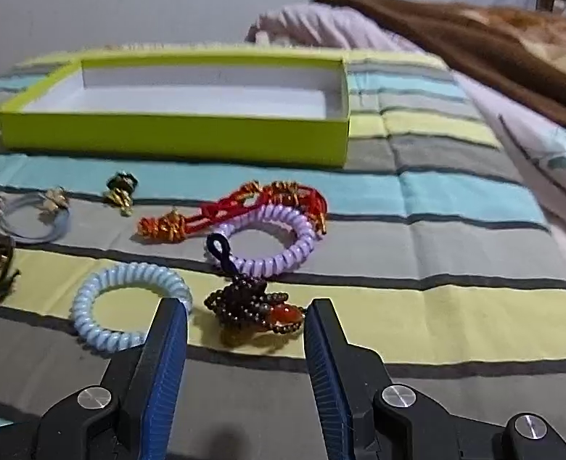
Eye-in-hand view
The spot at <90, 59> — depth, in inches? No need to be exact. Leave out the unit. 16
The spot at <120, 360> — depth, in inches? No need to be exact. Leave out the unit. 4
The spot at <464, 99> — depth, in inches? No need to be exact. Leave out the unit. 16
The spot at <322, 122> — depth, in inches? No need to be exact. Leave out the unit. 11
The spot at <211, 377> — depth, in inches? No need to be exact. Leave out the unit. 7
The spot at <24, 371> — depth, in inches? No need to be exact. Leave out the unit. 6
